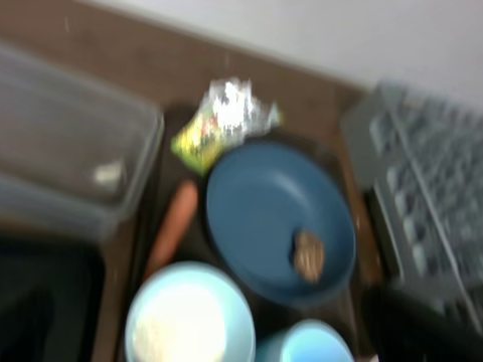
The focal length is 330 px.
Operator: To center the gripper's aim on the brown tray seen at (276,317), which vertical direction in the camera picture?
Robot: Down.
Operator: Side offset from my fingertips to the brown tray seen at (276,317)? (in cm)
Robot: Right: 7.6 cm.
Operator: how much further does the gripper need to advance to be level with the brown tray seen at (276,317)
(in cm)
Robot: 19.8 cm.
